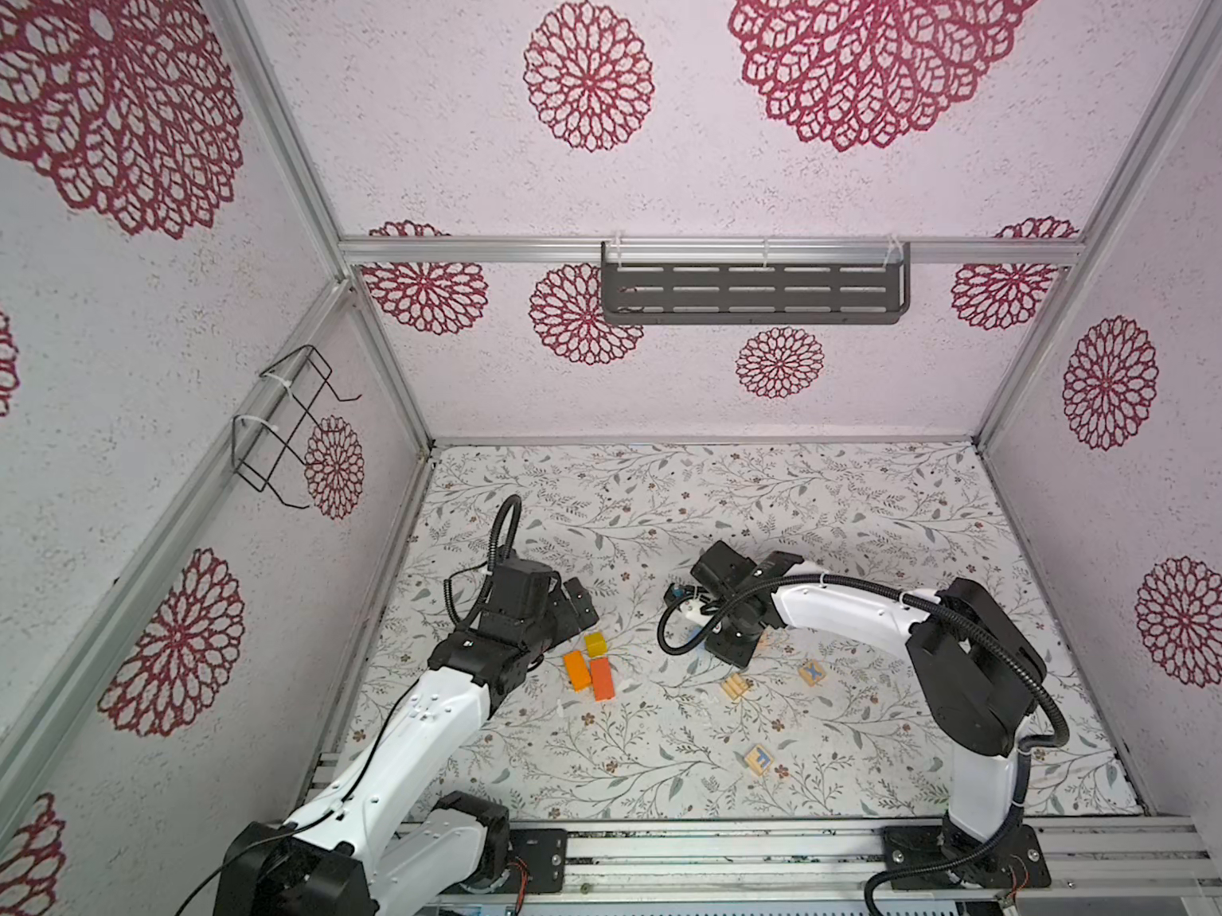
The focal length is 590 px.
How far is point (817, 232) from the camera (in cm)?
94.8
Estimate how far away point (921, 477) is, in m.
1.19
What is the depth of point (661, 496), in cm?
114.6
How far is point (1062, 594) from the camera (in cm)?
104.8
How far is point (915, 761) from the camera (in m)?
0.84
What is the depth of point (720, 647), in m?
0.82
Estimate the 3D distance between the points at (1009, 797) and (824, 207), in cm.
82.5
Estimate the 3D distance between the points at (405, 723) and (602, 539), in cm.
59.4
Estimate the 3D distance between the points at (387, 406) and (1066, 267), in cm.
123.9
